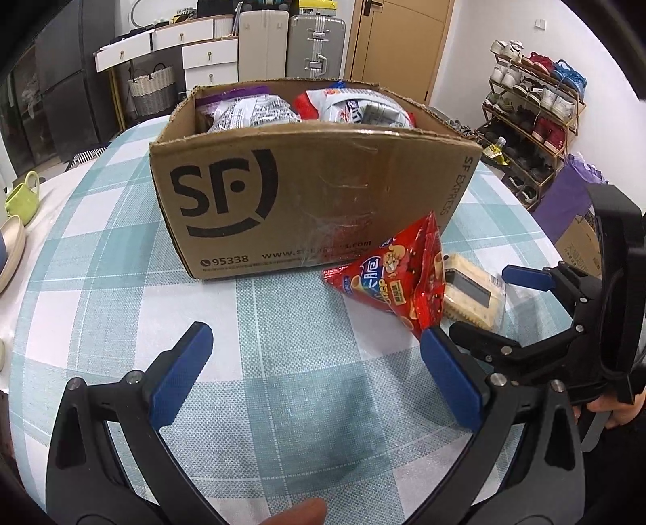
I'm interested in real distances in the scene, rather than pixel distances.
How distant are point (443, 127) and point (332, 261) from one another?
17.8 cm

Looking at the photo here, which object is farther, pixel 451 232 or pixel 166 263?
pixel 451 232

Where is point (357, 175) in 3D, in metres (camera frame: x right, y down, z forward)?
(0.028, -0.056, 0.165)

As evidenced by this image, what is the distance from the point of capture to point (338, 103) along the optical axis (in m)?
0.18

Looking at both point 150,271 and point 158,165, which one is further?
point 150,271

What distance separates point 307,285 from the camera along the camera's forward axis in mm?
240

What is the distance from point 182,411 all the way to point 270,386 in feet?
0.26

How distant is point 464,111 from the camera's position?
2288mm

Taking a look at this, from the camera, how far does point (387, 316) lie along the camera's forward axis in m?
0.23

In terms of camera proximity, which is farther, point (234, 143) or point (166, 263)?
point (166, 263)

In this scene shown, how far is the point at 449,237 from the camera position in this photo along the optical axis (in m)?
0.32

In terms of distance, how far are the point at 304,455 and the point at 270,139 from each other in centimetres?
21.8

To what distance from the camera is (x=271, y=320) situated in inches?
8.43

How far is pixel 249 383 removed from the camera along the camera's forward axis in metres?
0.18

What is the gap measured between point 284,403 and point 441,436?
0.466 feet

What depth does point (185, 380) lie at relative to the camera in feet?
0.26

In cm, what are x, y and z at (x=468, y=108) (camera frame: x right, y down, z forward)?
(182.4, -178.3, 220.1)

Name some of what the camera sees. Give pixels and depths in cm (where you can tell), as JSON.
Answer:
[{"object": "red triangular crisp bag", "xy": [397, 278]}, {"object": "open SF Express cardboard box", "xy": [306, 190], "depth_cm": 16.6}, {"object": "shoe rack", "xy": [533, 117]}, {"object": "green cup", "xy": [22, 197]}]
